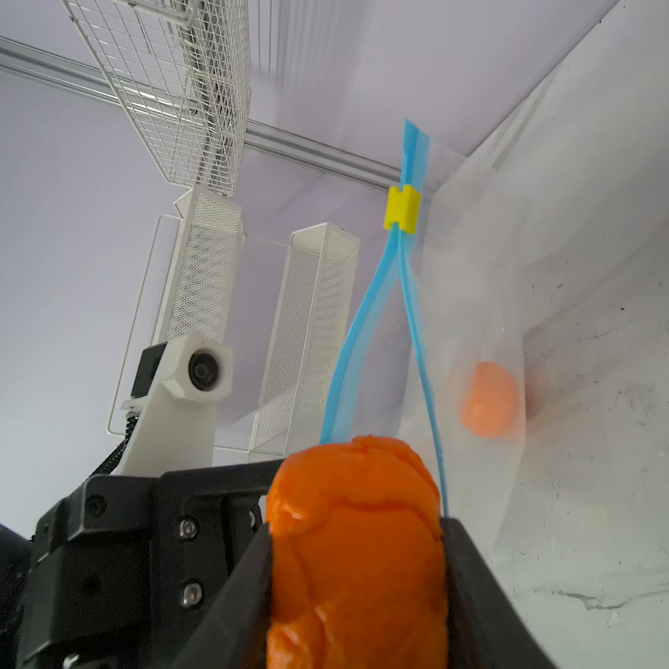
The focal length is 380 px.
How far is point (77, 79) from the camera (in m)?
0.586
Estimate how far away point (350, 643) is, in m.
0.068
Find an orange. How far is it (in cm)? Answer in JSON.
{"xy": [359, 561], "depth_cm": 7.3}
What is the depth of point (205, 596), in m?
0.137
